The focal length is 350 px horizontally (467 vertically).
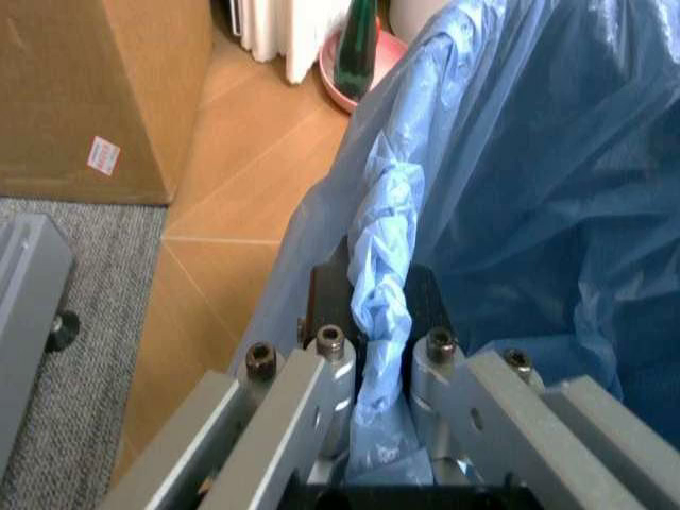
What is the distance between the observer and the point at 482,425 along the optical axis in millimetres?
75

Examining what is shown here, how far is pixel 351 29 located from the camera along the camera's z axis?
0.610m

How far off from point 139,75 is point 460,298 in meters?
0.398

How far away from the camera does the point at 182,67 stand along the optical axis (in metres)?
0.516

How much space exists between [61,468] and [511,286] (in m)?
0.463

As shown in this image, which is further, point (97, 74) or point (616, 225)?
point (97, 74)

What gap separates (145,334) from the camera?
43.8 centimetres

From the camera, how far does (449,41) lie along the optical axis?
0.115 m

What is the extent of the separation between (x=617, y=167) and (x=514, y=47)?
0.083 m

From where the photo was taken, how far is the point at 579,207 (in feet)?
0.642

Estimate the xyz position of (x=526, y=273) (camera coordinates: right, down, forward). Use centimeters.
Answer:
(12.6, 0.9, 22.9)

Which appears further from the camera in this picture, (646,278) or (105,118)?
(105,118)

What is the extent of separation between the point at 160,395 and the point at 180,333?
0.204 ft

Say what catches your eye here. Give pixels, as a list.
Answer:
- bunched bag (385, 265)

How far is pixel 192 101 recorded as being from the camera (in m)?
0.564

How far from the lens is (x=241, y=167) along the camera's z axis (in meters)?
0.576

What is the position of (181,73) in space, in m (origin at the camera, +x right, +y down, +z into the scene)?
(-0.236, -0.207, 0.517)
